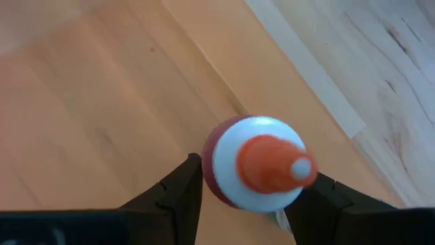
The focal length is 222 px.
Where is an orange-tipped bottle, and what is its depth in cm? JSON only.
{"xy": [261, 163], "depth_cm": 6.2}
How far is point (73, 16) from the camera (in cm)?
15.4
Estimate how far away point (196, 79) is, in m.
0.163
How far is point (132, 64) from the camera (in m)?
0.157
